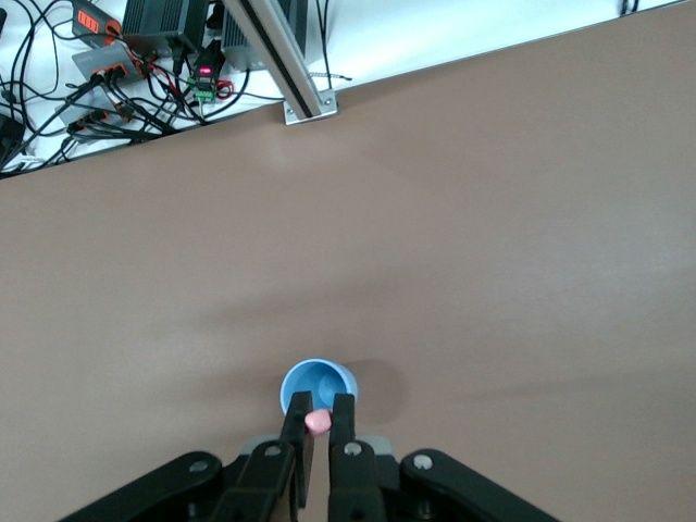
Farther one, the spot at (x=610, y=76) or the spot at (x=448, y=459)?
The spot at (x=610, y=76).
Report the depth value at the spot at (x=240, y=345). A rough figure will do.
59cm.
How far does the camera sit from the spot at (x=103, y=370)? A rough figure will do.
62cm.
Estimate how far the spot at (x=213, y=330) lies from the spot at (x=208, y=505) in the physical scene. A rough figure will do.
52cm.
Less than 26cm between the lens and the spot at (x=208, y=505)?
Yes.
